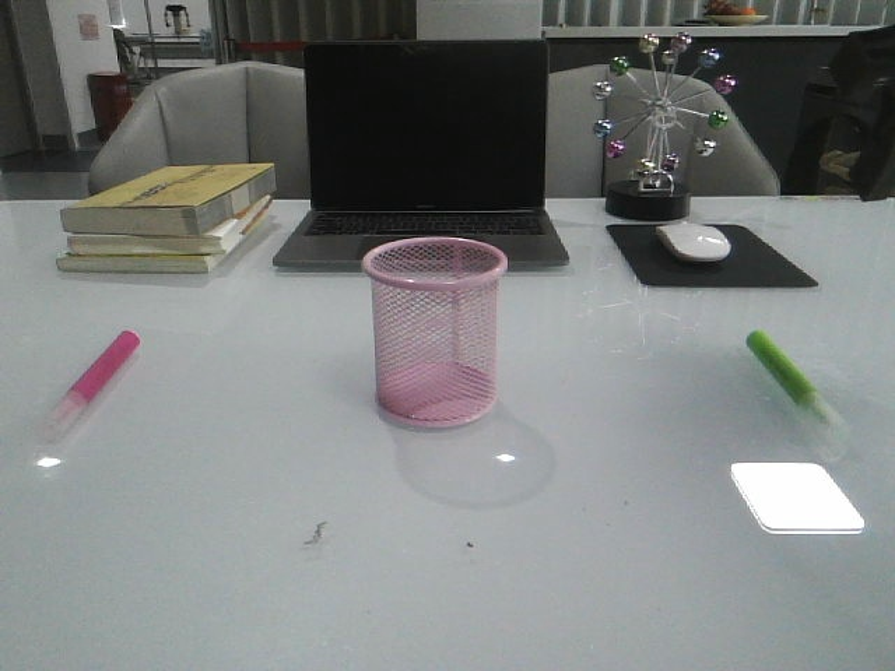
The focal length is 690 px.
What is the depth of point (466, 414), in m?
0.432
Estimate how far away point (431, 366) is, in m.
0.411
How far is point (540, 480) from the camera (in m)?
0.387
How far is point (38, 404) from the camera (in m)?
0.466
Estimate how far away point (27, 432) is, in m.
0.433
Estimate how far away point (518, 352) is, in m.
0.533
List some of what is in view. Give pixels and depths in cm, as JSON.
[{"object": "pink highlighter pen", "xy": [122, 347], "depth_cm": 51.2}, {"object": "yellow top book", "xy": [181, 204], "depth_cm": 68.8}, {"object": "white computer mouse", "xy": [690, 241], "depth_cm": 70.2}, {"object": "ferris wheel desk ornament", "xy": [650, 193], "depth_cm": 87.7}, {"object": "middle cream book", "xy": [217, 241], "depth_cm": 69.7}, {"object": "grey armchair", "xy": [611, 123], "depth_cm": 113.9}]
